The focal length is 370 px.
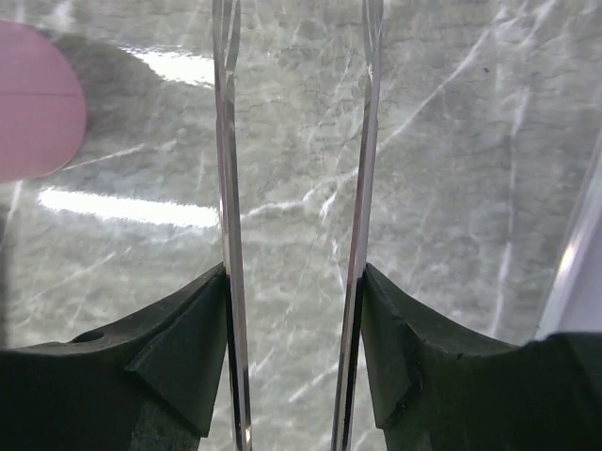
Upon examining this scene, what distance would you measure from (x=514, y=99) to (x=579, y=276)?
152 mm

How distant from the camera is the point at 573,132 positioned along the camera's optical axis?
250 millimetres

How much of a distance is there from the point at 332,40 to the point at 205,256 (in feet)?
0.595

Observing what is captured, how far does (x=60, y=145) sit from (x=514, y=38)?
1.037ft

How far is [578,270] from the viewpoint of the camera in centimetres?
28.5

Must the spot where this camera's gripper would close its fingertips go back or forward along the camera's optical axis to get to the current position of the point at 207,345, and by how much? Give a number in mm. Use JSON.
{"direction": "back", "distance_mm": 38}

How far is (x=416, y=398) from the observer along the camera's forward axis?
7.0 centimetres

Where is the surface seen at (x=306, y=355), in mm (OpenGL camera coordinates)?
(-2, -113, -316)

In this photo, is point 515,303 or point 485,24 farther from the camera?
point 515,303

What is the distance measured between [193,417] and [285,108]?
0.665 ft

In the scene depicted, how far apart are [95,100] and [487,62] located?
267 mm

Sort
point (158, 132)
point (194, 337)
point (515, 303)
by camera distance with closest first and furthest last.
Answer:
point (194, 337)
point (158, 132)
point (515, 303)

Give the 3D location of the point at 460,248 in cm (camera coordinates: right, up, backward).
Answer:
(11.6, -1.9, -28.0)

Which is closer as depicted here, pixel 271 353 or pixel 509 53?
pixel 509 53

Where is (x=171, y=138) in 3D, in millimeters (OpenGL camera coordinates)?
(-97, 61, -263)

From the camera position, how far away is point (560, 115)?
0.810 ft

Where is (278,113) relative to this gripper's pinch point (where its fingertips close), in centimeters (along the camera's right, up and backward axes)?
(-1.5, 9.4, -10.5)

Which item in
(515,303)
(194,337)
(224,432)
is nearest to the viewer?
(194,337)

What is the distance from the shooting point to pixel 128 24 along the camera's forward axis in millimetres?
240

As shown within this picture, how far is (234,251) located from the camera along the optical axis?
0.943 ft

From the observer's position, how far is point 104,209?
0.923 feet

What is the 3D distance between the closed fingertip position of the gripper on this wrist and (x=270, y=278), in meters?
0.149

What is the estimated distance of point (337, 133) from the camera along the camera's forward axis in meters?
0.257

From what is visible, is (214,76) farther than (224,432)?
No

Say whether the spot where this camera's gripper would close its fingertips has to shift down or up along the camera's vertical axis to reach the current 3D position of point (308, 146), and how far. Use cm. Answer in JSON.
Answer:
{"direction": "up", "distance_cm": 7.3}

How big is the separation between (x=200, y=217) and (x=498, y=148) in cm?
22.0

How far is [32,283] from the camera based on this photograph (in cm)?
30.5
